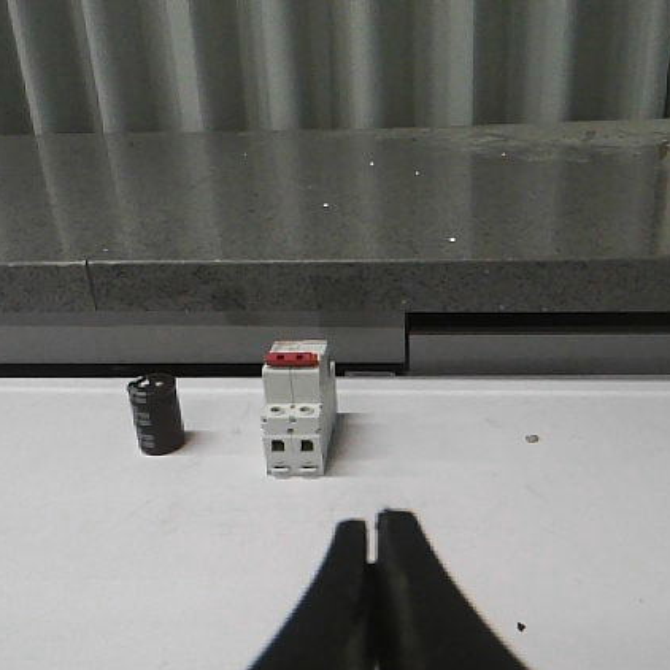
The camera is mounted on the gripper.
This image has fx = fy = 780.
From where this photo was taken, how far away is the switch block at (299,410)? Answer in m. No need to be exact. Approximately 0.47 metres
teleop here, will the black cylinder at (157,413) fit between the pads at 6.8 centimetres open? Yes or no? Yes
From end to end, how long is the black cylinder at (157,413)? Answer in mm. Approximately 53 millimetres
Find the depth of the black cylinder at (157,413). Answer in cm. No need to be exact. Approximately 50 centimetres
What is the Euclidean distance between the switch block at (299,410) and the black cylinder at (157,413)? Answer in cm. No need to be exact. Approximately 10 centimetres
